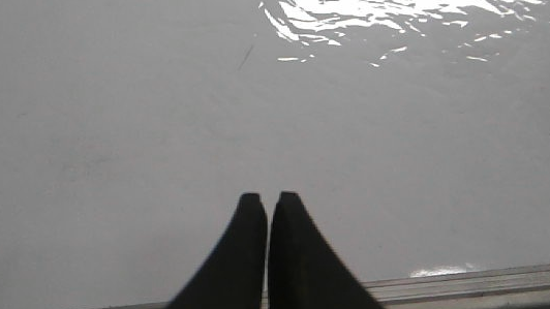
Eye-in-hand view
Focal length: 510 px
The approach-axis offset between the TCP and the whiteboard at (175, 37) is 20 centimetres.
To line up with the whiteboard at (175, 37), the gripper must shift left.
